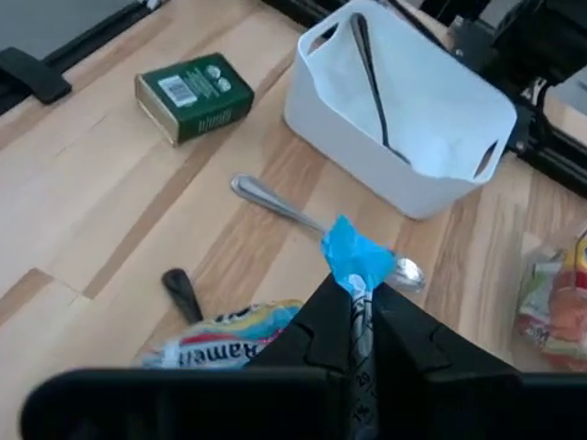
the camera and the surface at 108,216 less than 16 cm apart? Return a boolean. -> false
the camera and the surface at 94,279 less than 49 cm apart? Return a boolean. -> true
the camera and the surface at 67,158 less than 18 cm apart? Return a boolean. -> false
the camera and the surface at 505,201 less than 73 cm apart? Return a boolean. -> true
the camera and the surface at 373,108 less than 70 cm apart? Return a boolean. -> true
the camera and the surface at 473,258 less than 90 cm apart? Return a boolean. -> true
